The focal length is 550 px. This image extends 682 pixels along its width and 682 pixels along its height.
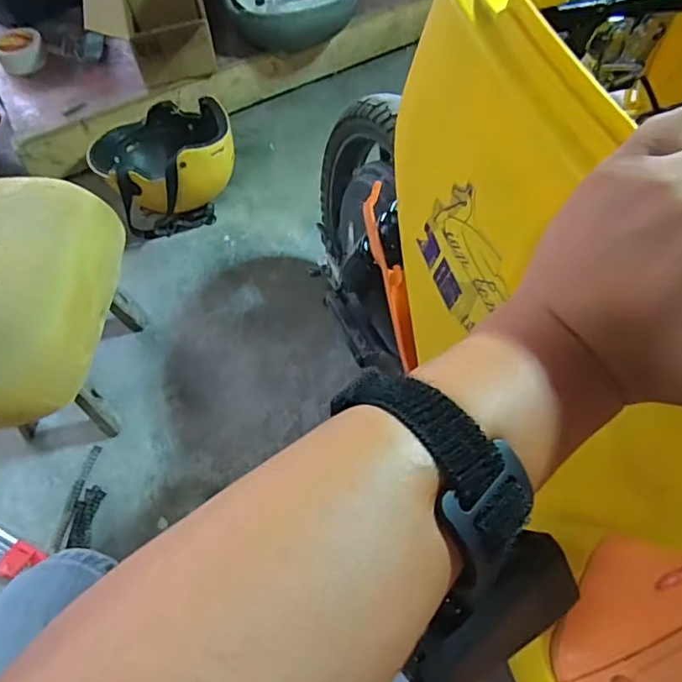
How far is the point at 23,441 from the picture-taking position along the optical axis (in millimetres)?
809

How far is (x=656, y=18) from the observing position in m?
0.352

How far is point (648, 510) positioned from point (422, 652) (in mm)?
182

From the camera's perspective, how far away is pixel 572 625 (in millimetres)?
435

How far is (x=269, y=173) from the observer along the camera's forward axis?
1.118m

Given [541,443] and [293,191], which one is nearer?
[541,443]

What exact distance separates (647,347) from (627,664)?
13.62 inches

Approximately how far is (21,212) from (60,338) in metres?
0.162

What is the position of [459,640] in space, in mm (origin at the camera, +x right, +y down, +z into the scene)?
(40, 102, 195)

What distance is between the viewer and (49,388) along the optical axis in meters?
0.640

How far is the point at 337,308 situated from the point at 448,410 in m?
0.478

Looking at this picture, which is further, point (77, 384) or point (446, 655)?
point (77, 384)

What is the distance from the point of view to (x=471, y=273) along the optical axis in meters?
0.346

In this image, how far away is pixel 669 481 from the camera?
277 mm

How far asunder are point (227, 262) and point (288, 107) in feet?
1.484

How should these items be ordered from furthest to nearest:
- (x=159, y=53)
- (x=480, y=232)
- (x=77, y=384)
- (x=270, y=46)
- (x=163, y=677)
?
(x=270, y=46)
(x=159, y=53)
(x=77, y=384)
(x=480, y=232)
(x=163, y=677)

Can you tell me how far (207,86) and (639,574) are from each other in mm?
1099

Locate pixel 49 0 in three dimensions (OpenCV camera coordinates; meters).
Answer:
(-0.651, -0.763, 1.184)

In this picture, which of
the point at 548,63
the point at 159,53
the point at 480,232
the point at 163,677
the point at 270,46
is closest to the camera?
the point at 163,677

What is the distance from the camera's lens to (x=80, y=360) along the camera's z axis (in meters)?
0.669

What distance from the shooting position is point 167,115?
40.66 inches

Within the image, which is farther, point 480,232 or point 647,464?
point 480,232

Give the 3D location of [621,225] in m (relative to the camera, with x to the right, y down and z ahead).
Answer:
(0.105, -0.044, 0.213)
